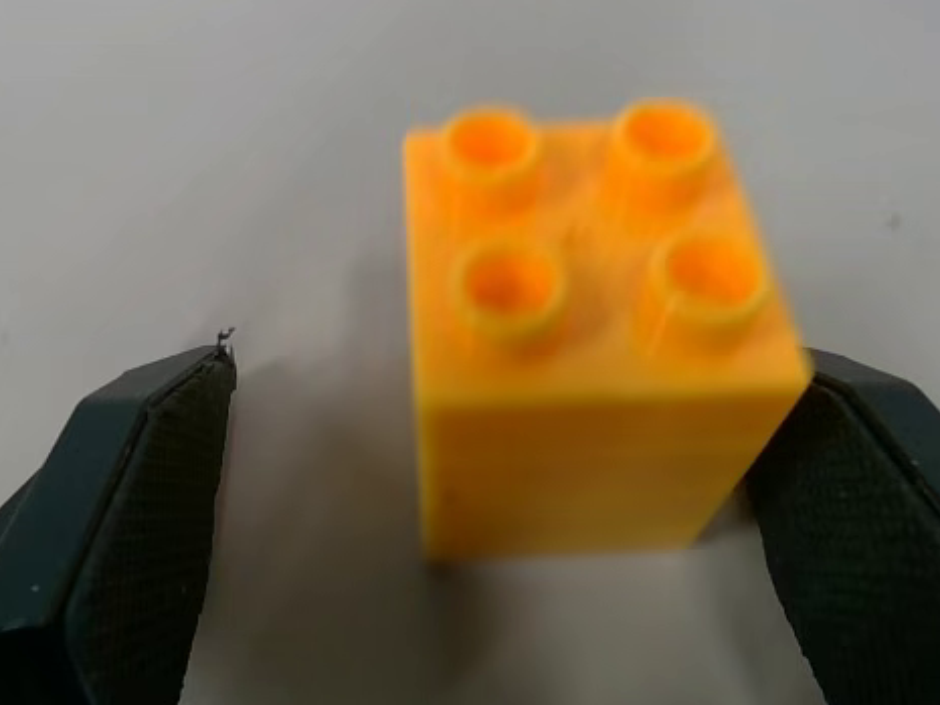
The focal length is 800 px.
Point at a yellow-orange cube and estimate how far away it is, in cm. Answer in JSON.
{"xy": [611, 358], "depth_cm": 6.9}
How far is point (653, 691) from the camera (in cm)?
8.4
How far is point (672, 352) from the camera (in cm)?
6.8
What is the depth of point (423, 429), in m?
0.07
